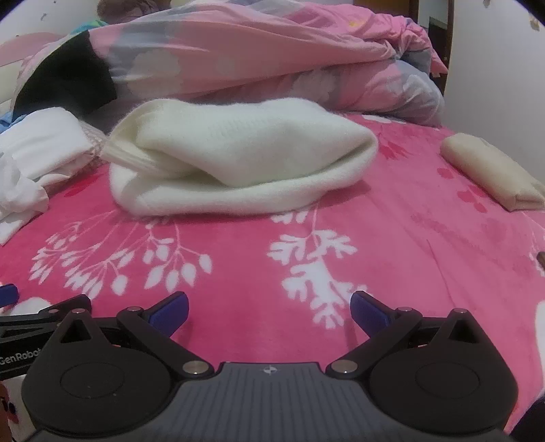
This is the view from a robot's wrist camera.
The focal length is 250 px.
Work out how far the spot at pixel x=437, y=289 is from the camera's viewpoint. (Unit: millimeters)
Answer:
Depth: 176 millimeters.
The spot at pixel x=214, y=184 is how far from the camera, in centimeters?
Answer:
About 23.9 centimeters.
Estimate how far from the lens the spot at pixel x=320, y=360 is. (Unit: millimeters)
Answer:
The spot at pixel x=320, y=360 sits about 137 millimeters away.
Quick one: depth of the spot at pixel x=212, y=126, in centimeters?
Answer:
It's roughly 21.9 centimeters from the lens.
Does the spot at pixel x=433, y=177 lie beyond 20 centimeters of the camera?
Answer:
Yes.
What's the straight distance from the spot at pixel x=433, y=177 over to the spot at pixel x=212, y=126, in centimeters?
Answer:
Roughly 35.6 centimeters in a straight line.
